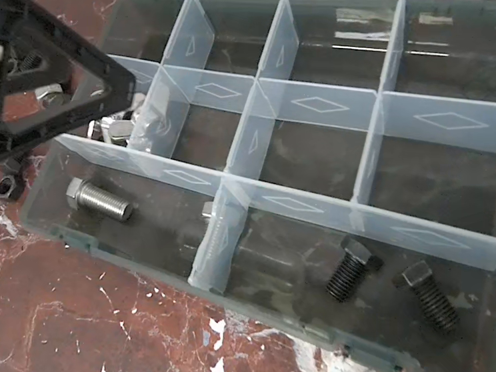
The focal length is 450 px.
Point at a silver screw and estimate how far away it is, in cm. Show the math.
Pixel: (100, 199)
Edge pixels: (66, 189), (133, 211)
Apparent span = √((133 - 66)² + (211 - 189)²) = 71 px
Actual span ≈ 5.5 cm
Distance from the camera = focal length · actual span / apparent span = 450 · 5.5 / 71 = 34.9 cm
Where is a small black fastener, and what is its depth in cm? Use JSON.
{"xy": [10, 185], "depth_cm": 40.4}
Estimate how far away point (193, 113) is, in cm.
36.2
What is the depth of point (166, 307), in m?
0.308
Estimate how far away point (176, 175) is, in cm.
31.0
